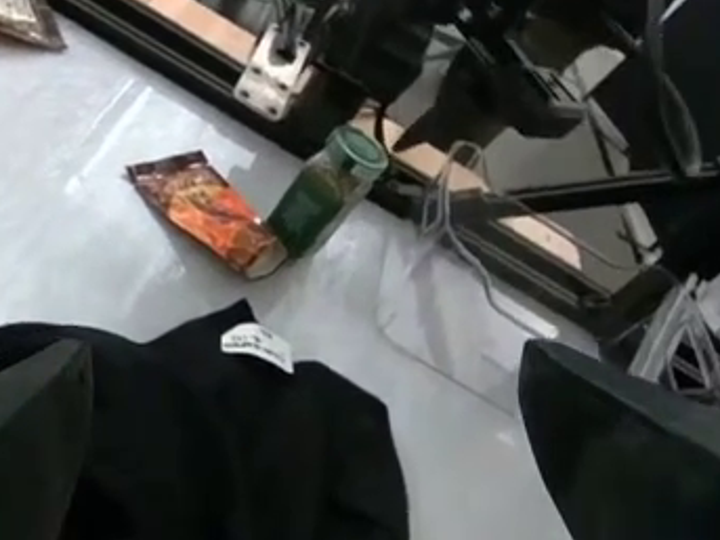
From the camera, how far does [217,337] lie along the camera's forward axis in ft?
1.390

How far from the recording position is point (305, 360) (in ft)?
1.508

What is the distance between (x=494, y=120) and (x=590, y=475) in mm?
322

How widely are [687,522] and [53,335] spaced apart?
0.940ft

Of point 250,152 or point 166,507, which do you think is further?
point 250,152

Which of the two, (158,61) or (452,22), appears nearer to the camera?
(452,22)

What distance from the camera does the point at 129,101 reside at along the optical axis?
0.552 metres

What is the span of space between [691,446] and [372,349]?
45.0 centimetres

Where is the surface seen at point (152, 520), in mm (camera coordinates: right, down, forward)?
(-90, 108, 284)

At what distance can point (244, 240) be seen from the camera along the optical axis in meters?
0.500

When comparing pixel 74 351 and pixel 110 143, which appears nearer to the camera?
pixel 74 351

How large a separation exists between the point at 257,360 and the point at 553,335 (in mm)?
365

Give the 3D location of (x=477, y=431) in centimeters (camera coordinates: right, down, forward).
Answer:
(8.5, 12.1, 53.1)

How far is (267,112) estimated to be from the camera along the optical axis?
0.629 metres

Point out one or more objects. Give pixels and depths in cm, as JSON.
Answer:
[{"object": "black cloth", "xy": [183, 440], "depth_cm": 32.3}]

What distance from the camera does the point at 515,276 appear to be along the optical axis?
27.80 inches

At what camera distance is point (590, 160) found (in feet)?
12.341

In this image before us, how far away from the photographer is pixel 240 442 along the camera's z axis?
0.351 metres
